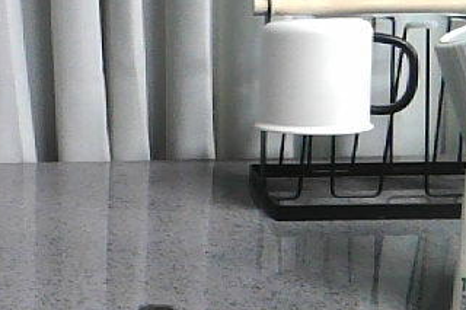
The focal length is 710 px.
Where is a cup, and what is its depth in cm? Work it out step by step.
Location: (313, 58)
Endpoints: (336, 18), (336, 134)
Size in the image = 134 - 18 = 116 px
Actual size ≈ 8.9 cm
Depth = focal length · actual size / size in the image = 710 · 8.9 / 116 = 54.5 cm
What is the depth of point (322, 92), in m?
0.553
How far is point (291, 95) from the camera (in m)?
0.561
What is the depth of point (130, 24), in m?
0.750
